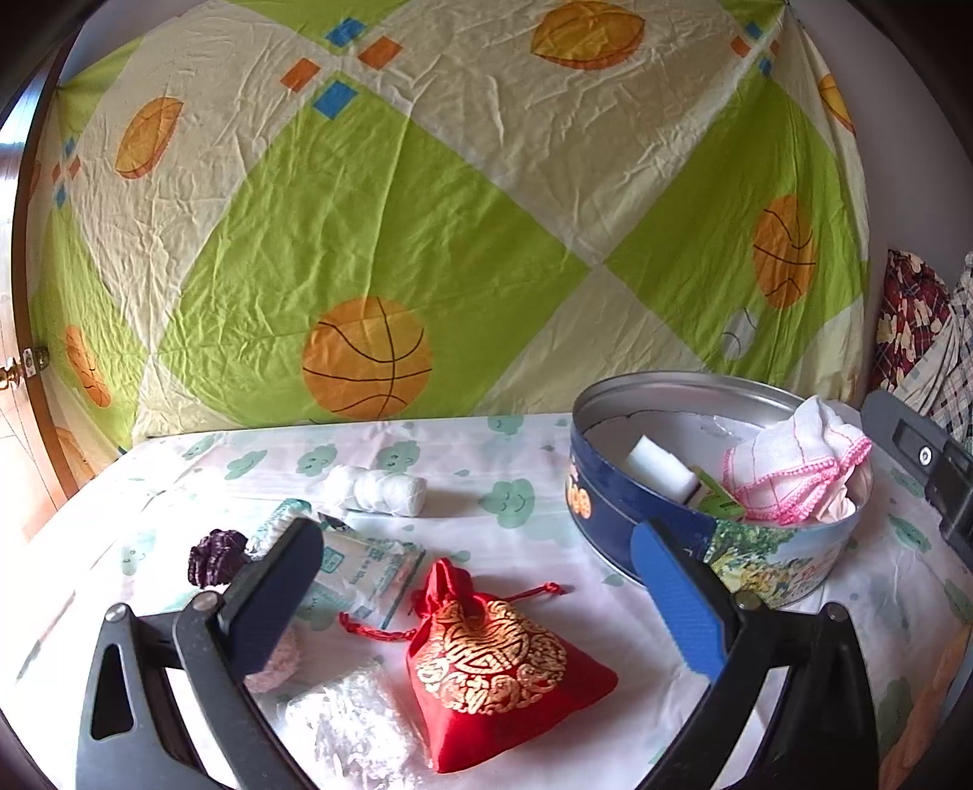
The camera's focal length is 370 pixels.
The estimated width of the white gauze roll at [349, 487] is 3 centimeters.
